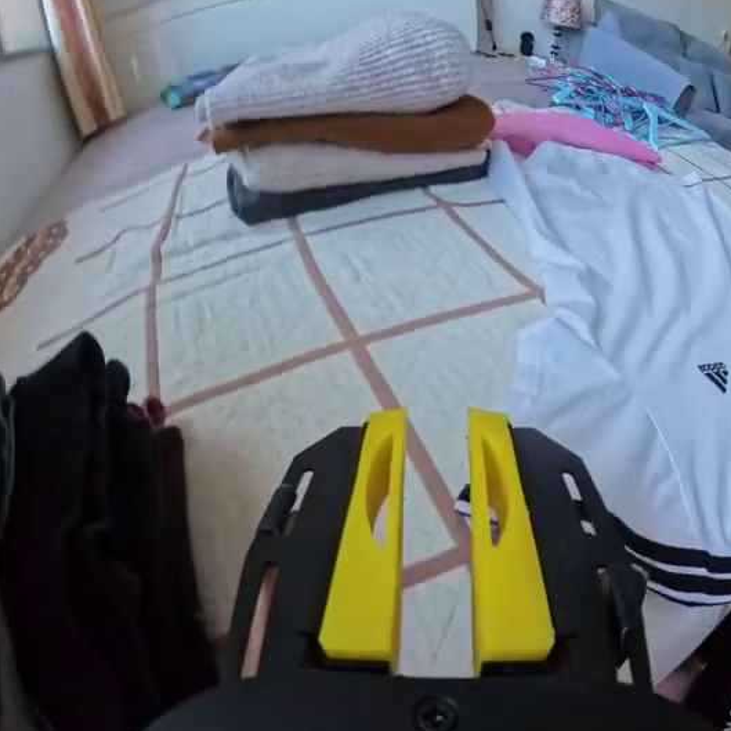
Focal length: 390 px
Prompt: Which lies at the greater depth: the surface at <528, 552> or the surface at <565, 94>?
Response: The surface at <565, 94>

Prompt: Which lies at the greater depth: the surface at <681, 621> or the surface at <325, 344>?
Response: The surface at <325, 344>

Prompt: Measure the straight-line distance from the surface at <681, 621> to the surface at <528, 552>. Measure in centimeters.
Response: 27.0 centimetres

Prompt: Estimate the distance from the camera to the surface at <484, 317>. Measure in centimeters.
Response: 37.1 centimetres

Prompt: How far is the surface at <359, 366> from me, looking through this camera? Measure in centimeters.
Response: 34.7 centimetres

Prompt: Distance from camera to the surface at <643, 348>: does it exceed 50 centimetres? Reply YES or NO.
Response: NO

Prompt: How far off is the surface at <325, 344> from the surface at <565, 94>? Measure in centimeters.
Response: 112.5 centimetres

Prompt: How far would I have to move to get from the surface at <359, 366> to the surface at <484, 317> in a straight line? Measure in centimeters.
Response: 13.3 centimetres

